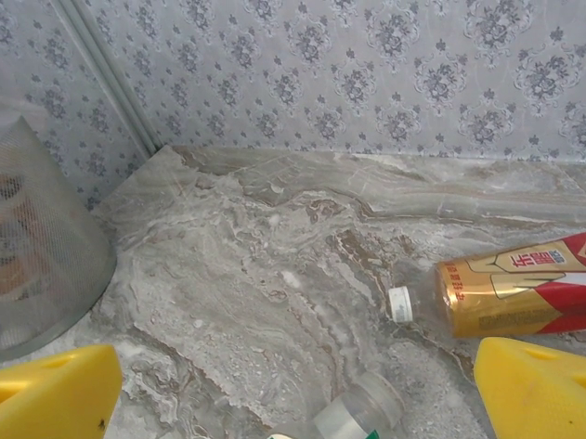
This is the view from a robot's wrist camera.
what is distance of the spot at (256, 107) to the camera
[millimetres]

626

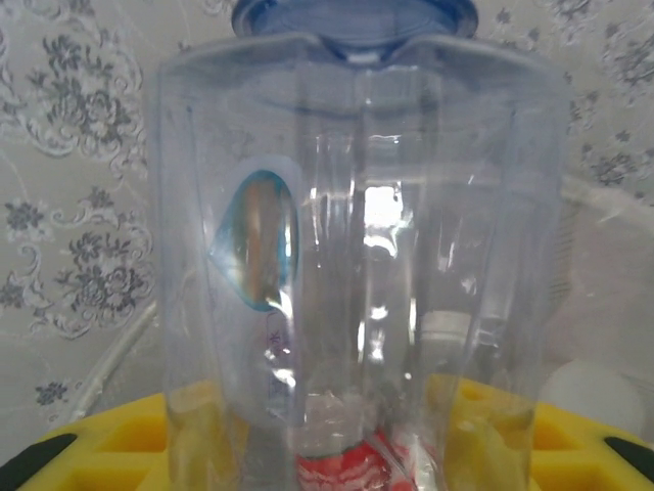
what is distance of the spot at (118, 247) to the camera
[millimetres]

208

